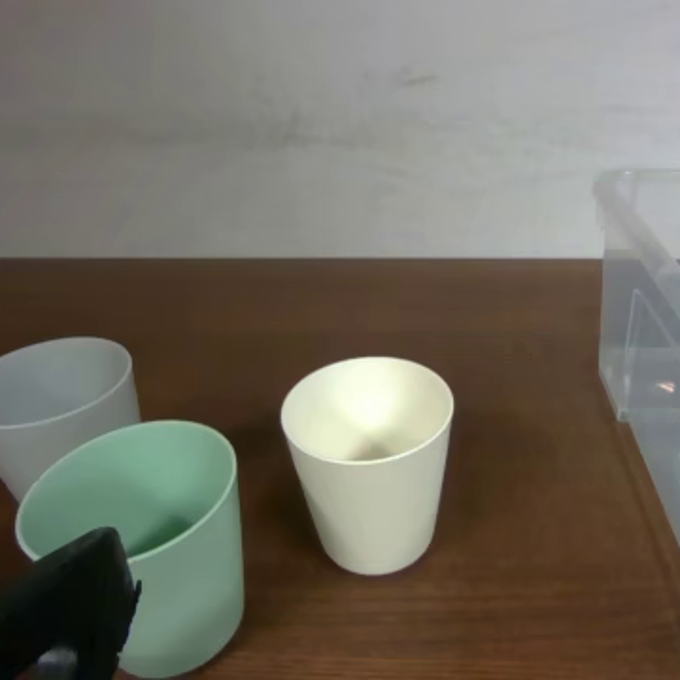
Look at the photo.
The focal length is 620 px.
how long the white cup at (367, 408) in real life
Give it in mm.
Roughly 101 mm at its longest.

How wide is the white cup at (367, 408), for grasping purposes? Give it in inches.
My estimate is 2.6 in.

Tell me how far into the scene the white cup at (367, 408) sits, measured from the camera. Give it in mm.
Depth: 315 mm.

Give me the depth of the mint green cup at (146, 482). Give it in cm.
It's roughly 27.0 cm from the lens.

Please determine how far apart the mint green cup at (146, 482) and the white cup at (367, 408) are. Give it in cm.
Roughly 10.7 cm.

